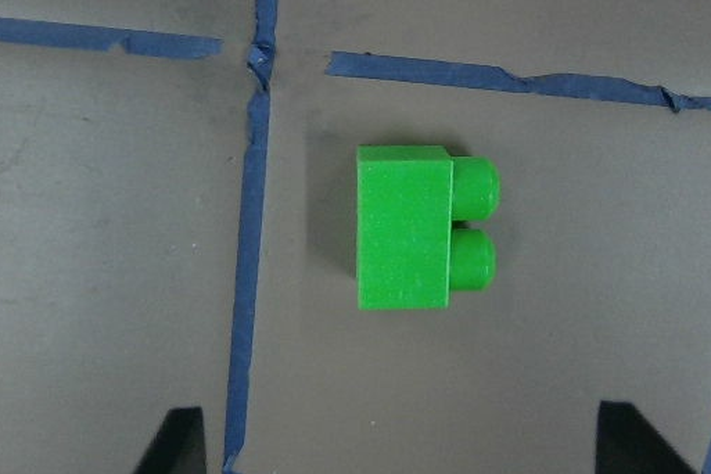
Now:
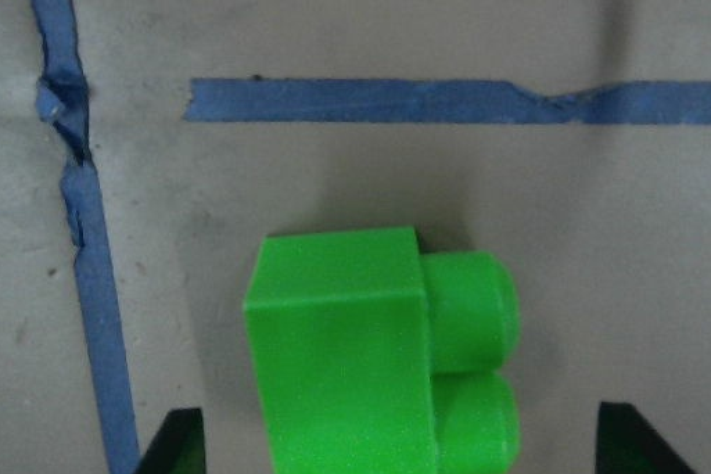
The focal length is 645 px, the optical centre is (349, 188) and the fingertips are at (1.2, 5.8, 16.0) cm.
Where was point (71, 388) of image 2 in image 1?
[225, 237]
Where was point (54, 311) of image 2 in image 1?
[226, 184]
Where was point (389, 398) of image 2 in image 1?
[428, 226]
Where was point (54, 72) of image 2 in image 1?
[260, 40]
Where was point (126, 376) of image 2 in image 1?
[260, 231]
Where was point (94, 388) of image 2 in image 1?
[239, 238]
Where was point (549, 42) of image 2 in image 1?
[523, 48]
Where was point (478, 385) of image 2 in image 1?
[474, 235]
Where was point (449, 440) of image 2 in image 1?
[455, 264]
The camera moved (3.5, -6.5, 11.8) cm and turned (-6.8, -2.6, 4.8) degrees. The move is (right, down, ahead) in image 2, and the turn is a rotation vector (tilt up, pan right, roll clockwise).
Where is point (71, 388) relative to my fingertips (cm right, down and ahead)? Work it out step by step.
In image 1: (225, 237)
Lens distortion: small
Corrected for the turn = (225, 237) rotated by (6.8, 2.6, -4.8) degrees = (257, 169)
Disparity in y = 169 − 388 = -219 px
Pixels from centre = 169 − 188 = -19 px
Depth = (focal length × move down − pixels from centre × move ahead) / disparity = (645 × (-6.5) − (-19) × 11.8) / (-219) = (-4192.5 − (-224.2)) / (-219) = -3968.3 / (-219) = 18.1 cm
Right of the camera = (x − centre x) × depth / focal length = (71 − 349) × 18.1 / 645 = -7.8 cm
Down from the camera = (y − centre y) × depth / focal length = (388 − 188) × 18.1 / 645 = 5.6 cm
Offset = (right, down, depth) − fingertips = (-7.8, 5.6, 18.1) − (1.2, 5.8, 16.0) = (-9.0, -0.2, 2.1) cm
Would the fingertips close on that exact spot? no
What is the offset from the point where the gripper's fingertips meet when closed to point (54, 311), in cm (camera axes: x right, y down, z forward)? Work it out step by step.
In image 1: (226, 184)
Lens distortion: small
Corrected for the turn = (226, 184) rotated by (6.8, 2.6, -4.8) degrees = (252, 117)
Disparity in x = 252 − 54 = 198 px
Pixels from centre = 252 − 349 = -97 px
Depth = (focal length × move right − pixels from centre × move ahead) / disparity = (645 × 3.5 − (-97) × 11.8) / 198 = (2257.5 − (-1144.6)) / 198 = 3402.1 / 198 = 17.2 cm
Right of the camera = (x − centre x) × depth / focal length = (54 − 349) × 17.2 / 645 = -7.9 cm
Down from the camera = (y − centre y) × depth / focal length = (311 − 188) × 17.2 / 645 = 3.3 cm
Offset = (right, down, depth) − fingertips = (-7.9, 3.3, 17.2) − (1.2, 5.8, 16.0) = (-9.1, -2.5, 1.2) cm
Would the fingertips close on that exact spot? no
